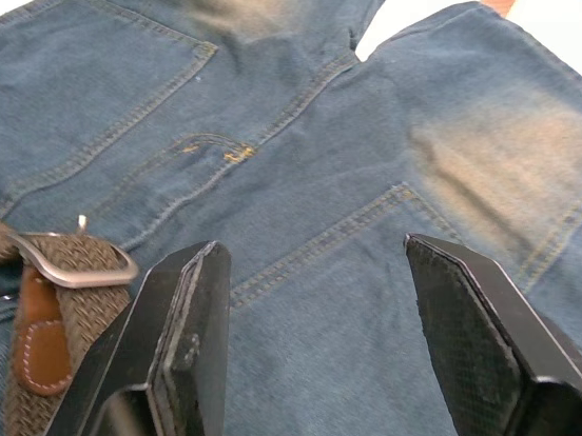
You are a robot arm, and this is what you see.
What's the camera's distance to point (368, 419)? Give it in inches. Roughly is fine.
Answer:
7
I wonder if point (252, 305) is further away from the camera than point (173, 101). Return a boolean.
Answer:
False
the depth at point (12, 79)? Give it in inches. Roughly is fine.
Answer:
11
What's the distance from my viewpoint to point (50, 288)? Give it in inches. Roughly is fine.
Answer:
7
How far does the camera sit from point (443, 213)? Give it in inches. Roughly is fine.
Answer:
9
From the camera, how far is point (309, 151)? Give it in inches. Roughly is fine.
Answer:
10
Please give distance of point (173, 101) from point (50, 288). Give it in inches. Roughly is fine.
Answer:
6
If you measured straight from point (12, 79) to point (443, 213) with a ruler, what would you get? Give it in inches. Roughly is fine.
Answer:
11
